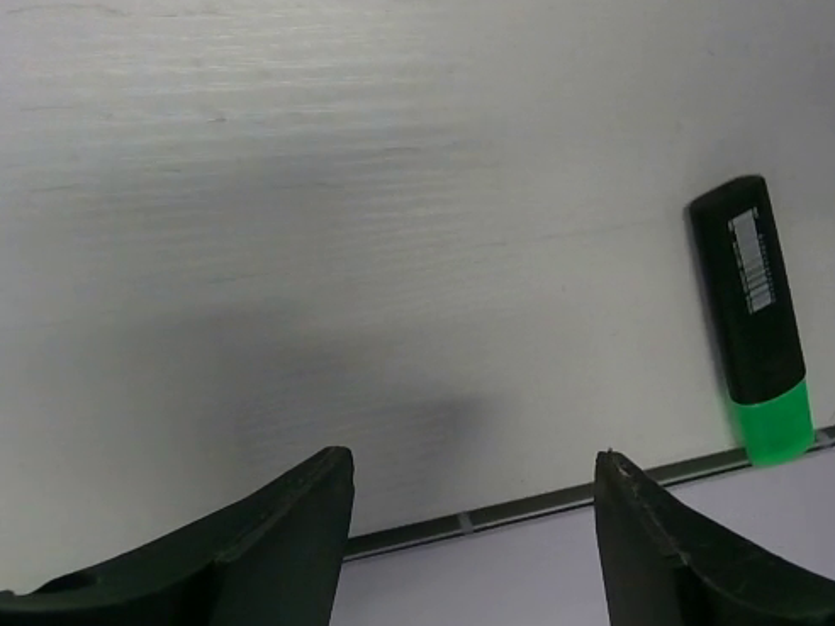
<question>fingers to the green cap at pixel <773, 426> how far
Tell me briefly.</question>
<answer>My estimate: 5.2 inches.</answer>
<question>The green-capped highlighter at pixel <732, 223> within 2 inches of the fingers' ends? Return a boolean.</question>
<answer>false</answer>
